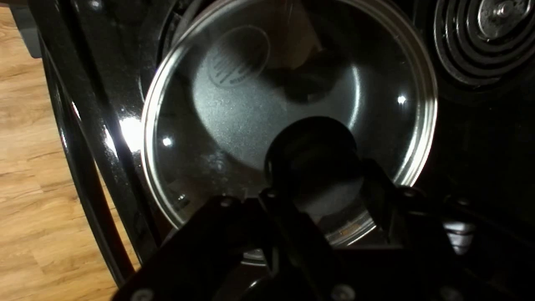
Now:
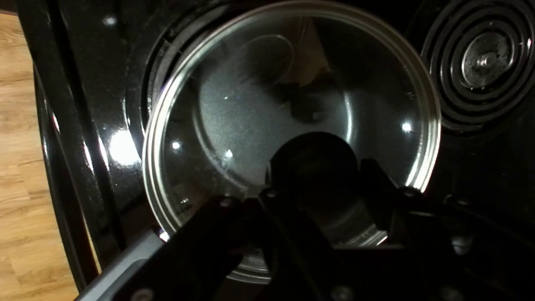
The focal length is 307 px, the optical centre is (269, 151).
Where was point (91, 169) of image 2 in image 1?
[115, 152]
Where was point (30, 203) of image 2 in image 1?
[44, 196]
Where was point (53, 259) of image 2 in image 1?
[73, 248]
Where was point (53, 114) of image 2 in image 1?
[71, 100]
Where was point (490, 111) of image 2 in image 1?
[506, 63]
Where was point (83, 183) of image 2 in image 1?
[108, 165]
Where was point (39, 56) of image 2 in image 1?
[51, 40]
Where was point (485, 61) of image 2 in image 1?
[501, 10]
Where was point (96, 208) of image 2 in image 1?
[123, 190]
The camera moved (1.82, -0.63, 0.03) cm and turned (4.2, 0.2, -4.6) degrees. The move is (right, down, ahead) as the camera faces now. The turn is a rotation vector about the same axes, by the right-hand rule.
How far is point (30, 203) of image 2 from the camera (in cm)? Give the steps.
Same point in image 1: (44, 196)
Lens distortion: small
Without the rotation = (44, 196) rotated by (-4.2, -0.2, 4.6) degrees = (36, 201)
Disparity in x = 36 - 30 = 6 px, too small to triangulate
Depth ≈ 104.5 cm
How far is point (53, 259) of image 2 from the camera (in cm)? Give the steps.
Same point in image 1: (73, 248)
Lens distortion: small
Without the rotation = (73, 248) rotated by (-4.2, -0.2, 4.6) degrees = (58, 257)
Disparity in x = 58 - 53 = 5 px, too small to triangulate
Depth ≈ 111.8 cm
